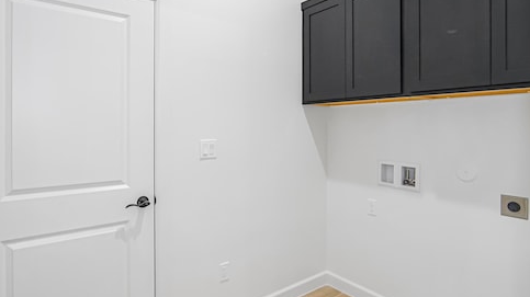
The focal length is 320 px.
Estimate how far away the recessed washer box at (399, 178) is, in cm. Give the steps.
Edge pixels: (378, 174), (418, 178)
Actual size ~ 28.2 cm
Apparent size = sqrt((418 - 378)**2 + (178 - 174)**2) = 40 px
Distance = focal length * actual size / apparent size = 320 * 28.2 / 40 = 225.6 cm
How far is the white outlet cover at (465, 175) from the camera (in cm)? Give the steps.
Edge pixels: (456, 174), (477, 174)
Actual size ~ 12.6 cm
Apparent size = 477 - 456 = 21 px
Distance = focal length * actual size / apparent size = 320 * 12.6 / 21 = 192.0 cm
